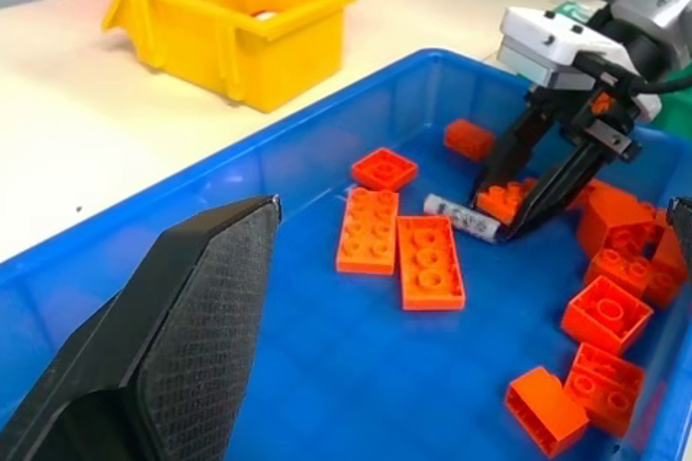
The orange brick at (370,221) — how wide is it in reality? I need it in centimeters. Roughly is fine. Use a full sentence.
The breadth of the orange brick at (370,221) is about 3 centimeters.
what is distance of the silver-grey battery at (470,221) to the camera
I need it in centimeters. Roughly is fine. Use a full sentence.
From where the picture was taken, the silver-grey battery at (470,221) is about 33 centimeters away.
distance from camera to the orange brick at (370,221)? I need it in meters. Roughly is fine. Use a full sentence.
The orange brick at (370,221) lies at roughly 0.33 meters from the camera.
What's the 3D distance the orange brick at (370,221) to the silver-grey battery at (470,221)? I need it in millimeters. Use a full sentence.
The real-world distance between the orange brick at (370,221) and the silver-grey battery at (470,221) is approximately 57 millimeters.
